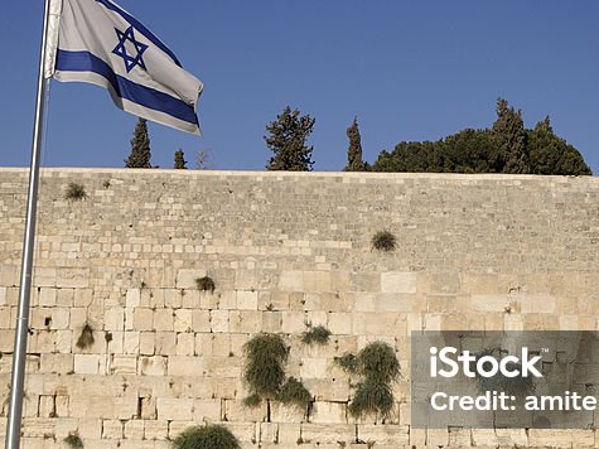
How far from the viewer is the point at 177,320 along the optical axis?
1691cm

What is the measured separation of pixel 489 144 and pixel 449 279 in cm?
1418

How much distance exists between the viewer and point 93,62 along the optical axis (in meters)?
9.44

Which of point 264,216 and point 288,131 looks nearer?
point 264,216

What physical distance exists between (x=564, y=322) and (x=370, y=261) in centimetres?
370

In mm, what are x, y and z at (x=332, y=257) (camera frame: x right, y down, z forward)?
(609, 626, 17302)

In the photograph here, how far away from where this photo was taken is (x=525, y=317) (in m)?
17.0

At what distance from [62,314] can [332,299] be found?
16.3 ft

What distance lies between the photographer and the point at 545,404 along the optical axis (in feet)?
54.4

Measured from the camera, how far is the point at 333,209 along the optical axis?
1753 centimetres

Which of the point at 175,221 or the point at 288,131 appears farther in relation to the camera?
the point at 288,131

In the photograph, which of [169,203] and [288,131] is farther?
[288,131]

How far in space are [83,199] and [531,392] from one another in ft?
29.5

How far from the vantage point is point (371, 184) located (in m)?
17.7

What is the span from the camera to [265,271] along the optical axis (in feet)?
56.4

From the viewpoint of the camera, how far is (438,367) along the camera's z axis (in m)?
16.7

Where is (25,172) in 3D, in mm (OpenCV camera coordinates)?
(-5101, -973, 17218)

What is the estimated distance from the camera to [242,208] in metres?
17.5

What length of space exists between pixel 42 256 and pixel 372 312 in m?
6.22

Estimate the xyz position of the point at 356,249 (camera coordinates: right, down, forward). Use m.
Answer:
(1.06, 0.46, 17.34)

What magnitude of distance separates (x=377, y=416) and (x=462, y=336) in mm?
2142
